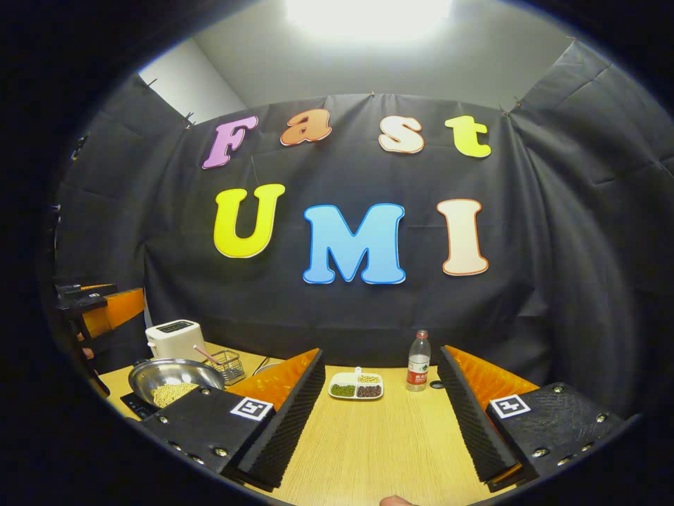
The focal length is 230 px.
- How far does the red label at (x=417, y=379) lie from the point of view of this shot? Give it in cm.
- 51.5 cm
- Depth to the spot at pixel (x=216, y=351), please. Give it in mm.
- 779 mm
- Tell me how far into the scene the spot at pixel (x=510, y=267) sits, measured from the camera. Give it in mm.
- 627 mm
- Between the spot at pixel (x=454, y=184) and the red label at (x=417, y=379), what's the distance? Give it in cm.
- 75.6 cm
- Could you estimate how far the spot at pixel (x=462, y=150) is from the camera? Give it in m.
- 0.718 m
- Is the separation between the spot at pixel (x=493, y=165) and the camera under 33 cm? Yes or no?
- no
